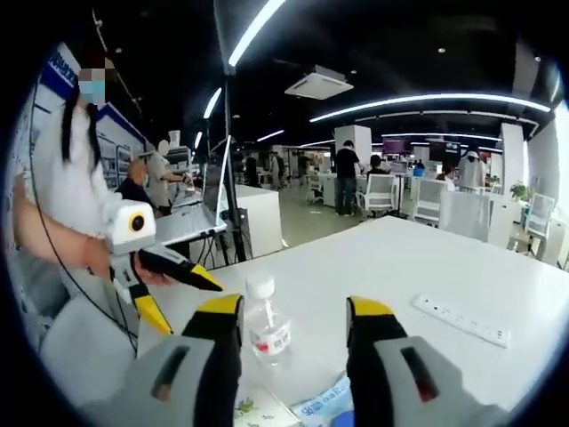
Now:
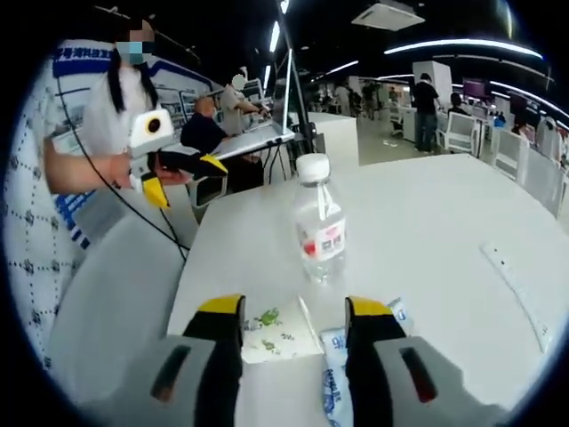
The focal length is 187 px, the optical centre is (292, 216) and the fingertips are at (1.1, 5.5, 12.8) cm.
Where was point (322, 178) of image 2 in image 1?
[269, 295]
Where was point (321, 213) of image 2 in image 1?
[270, 321]
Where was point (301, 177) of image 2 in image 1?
[251, 296]
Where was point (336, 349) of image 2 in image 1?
[308, 415]
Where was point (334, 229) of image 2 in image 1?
[282, 331]
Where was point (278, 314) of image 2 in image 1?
[253, 402]
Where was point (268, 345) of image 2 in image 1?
[254, 426]
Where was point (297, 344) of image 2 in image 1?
[277, 420]
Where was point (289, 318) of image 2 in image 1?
[264, 404]
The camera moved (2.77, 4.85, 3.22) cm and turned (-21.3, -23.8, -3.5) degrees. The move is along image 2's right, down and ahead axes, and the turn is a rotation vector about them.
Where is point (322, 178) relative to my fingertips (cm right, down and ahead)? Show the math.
In image 1: (269, 295)
Lens distortion: too large to triangulate
Depth ≈ 17.3 cm
Right of the camera = (x - centre x) · depth / focal length = (322 - 292) · 17.3 / 187 = 2.8 cm
Down from the camera = (y - centre y) · depth / focal length = (178 - 216) · 17.3 / 187 = -3.5 cm
Offset = (right, down, depth) - fingertips = (2.8, -3.5, 17.3) - (1.1, 5.5, 12.8) = (1.7, -9.0, 4.5) cm
Would closing now pinch that exact spot? no
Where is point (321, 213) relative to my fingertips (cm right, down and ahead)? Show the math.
In image 1: (270, 321)
Lens distortion: too large to triangulate
Depth ≈ 18.7 cm
Right of the camera = (x - centre x) · depth / focal length = (321 - 292) · 18.7 / 187 = 2.9 cm
Down from the camera = (y - centre y) · depth / focal length = (213 - 216) · 18.7 / 187 = -0.3 cm
Offset = (right, down, depth) - fingertips = (2.9, -0.3, 18.7) - (1.1, 5.5, 12.8) = (1.8, -5.8, 5.9) cm
Would closing now pinch that exact spot? no
